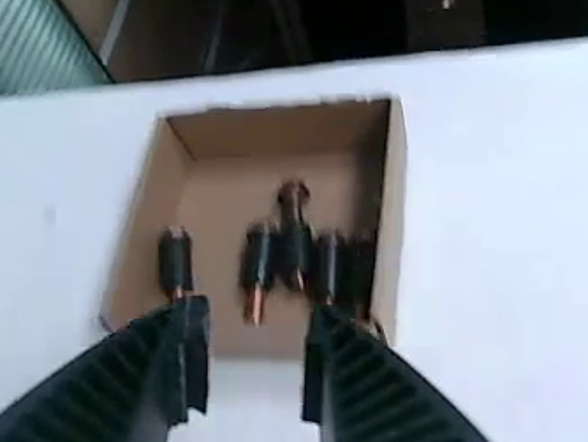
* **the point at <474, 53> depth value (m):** 0.528
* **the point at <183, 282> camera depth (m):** 0.472
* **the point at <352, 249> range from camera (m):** 0.452
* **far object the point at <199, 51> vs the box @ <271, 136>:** point at <199, 51>
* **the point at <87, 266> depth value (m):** 0.510
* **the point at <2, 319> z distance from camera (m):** 0.503
